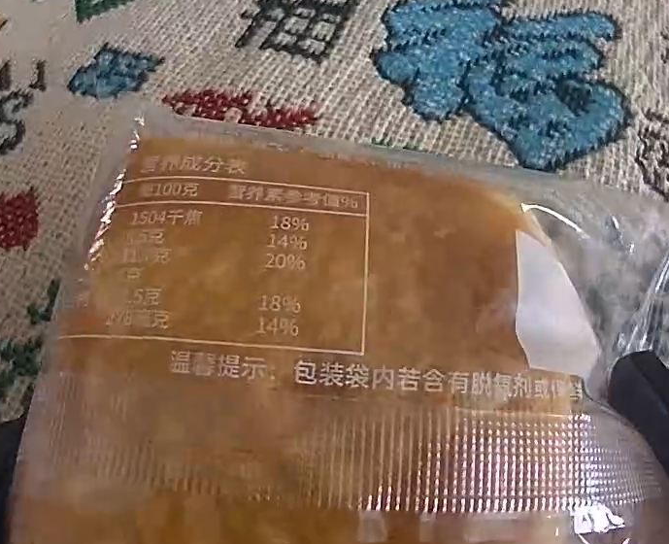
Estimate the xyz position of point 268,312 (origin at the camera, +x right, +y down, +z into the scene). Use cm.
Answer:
(-0.8, 0.5, 7.0)

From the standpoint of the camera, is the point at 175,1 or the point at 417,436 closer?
the point at 417,436

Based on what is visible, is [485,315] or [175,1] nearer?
[485,315]

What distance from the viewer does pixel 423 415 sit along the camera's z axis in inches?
2.57

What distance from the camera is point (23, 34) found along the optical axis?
0.160 meters

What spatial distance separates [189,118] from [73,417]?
0.094 metres

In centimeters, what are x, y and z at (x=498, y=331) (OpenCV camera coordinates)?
(1.9, 0.7, 7.0)

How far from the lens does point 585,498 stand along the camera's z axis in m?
0.064

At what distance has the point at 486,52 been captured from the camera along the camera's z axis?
5.99 inches

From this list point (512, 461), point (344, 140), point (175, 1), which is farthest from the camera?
point (175, 1)

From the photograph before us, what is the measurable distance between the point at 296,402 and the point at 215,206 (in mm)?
28

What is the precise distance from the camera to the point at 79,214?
0.132 m

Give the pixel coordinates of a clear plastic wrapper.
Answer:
(303, 393)

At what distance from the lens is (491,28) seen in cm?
15.6

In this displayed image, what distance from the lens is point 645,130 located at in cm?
13.9

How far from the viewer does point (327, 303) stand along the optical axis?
0.233ft

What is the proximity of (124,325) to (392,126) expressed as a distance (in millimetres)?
92
